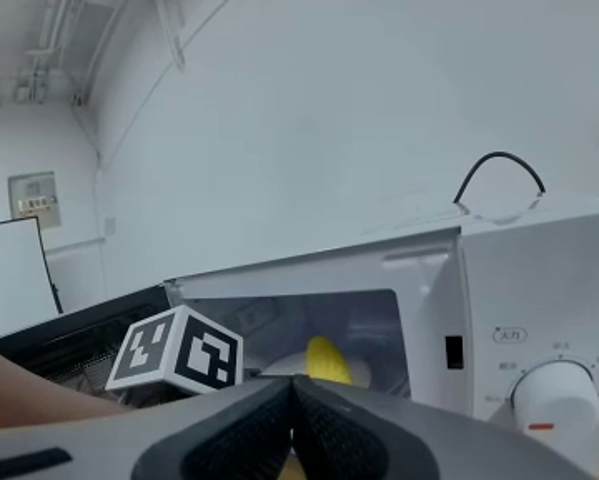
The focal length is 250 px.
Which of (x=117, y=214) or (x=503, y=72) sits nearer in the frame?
(x=503, y=72)

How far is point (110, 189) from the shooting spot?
6.033 feet

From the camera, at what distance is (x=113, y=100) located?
1.61 meters

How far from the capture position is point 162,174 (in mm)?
1281

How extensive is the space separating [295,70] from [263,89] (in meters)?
0.14

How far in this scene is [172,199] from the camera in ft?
4.12

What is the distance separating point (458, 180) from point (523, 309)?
1.902 feet

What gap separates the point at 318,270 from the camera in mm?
166

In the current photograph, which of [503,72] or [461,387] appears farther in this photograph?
[503,72]

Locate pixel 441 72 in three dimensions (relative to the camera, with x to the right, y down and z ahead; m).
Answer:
(0.351, -0.416, 0.511)

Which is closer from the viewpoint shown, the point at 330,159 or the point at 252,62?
the point at 330,159

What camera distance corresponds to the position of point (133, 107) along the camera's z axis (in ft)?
4.59

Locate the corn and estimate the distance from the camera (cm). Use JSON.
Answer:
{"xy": [330, 360], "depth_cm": 31.8}

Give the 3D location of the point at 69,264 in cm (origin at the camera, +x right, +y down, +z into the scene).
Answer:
(-200.9, 19.7, 172.9)

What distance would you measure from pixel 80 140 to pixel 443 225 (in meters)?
2.97

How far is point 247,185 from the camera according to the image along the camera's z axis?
3.050 ft

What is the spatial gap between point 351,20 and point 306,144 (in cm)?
40.1

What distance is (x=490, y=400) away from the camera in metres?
0.09
